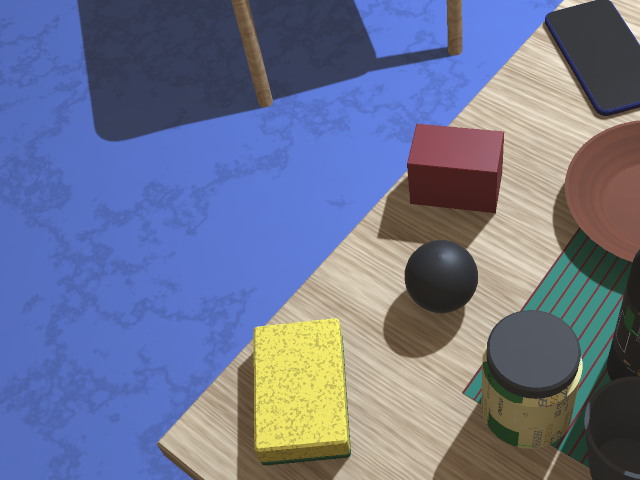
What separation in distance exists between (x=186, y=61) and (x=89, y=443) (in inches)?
32.24

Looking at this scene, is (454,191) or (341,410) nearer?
(341,410)

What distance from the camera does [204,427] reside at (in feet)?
2.446

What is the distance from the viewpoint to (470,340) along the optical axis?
29.90 inches

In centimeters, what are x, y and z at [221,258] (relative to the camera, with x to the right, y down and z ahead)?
(-16.8, 3.2, 158.4)

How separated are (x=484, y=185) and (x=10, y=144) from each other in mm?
1260

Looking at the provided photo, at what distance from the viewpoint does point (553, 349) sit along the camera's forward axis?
0.635 meters

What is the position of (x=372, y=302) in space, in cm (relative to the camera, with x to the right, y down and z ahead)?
(4.5, 5.3, 79.2)

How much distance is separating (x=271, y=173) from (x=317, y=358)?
3.189 feet

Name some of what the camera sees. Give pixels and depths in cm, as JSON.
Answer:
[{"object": "sponge", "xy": [300, 393], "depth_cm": 71.8}, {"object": "ball", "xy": [441, 276], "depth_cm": 73.3}]

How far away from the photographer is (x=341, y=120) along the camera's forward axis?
1.730 metres

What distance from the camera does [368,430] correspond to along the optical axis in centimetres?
72.6

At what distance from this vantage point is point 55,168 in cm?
175.4

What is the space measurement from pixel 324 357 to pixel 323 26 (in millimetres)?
1266

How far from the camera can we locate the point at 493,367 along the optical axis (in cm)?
63.4

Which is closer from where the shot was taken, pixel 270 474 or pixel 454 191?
pixel 270 474

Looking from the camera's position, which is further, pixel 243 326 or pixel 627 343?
pixel 243 326

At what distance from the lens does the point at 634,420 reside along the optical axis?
26.47 inches
